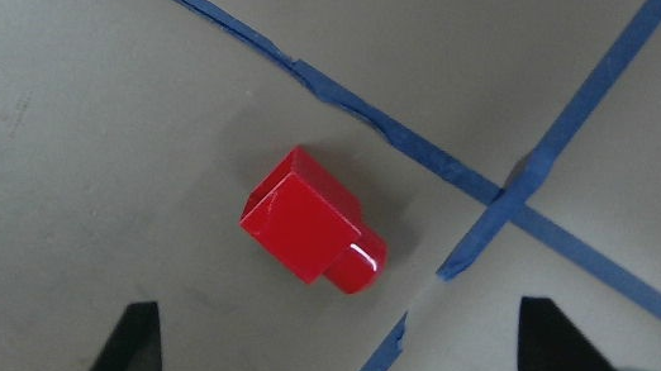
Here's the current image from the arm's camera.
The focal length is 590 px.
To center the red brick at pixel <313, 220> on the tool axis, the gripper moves 0.2 in to the left and 0.3 in up.
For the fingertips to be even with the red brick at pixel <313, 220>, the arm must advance 2.3 in.
